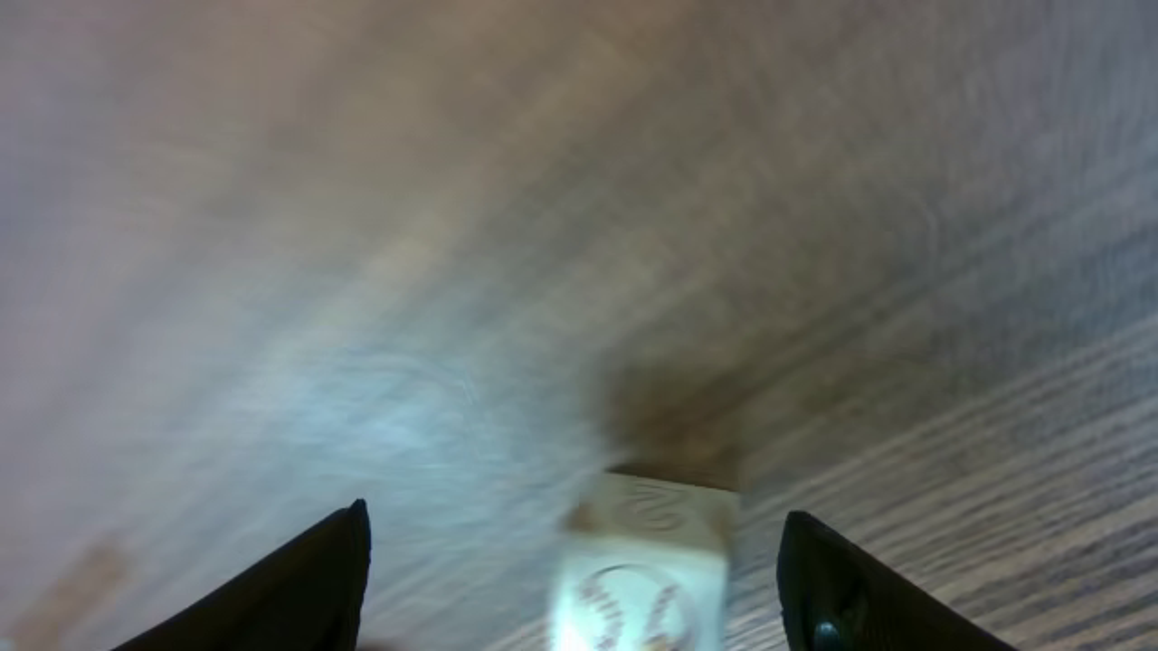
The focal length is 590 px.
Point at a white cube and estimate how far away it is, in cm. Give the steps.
Position in the image: (641, 586)
Edge pixels: (564, 559), (726, 578)
Span in the image = sqrt((726 - 564)^2 + (578 - 559)^2) = 163 px
Actual span ≈ 2.7 cm
Distance from the camera = focal length * actual span / span in the image = 590 * 2.7 / 163 = 9.8 cm
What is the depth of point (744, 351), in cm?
11.9
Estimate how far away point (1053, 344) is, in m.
0.10
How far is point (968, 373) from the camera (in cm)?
10.6
